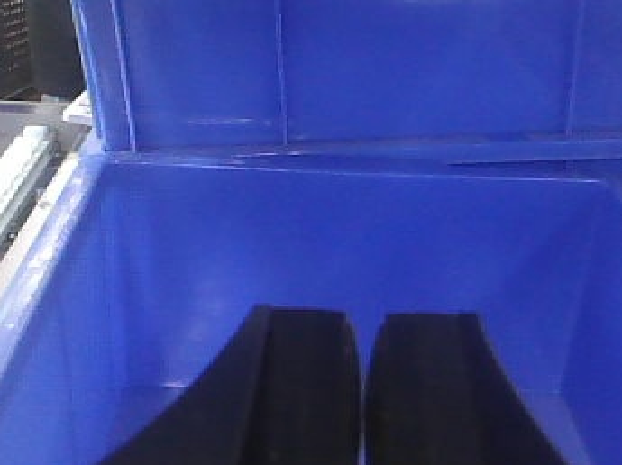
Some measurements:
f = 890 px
**Question:** Quick one: depth of pixel [586, 431] in mm? No need to be exact. Tell me briefly.
**Answer:** Around 583 mm.

**Question:** I'd like the distance from the camera to pixel [585, 237]. In mm, please. No need to be exact. Tell me briefly.
**Answer:** I'd estimate 578 mm.

**Question:** Depth reading at pixel [352, 364] in mm? No need to be exact. Tell me briefly.
**Answer:** Close to 106 mm.

**Question:** Can you tell how far pixel [365, 298] is from the camera in mm? No need to be exact. Tell me briefly.
**Answer:** Close to 592 mm.

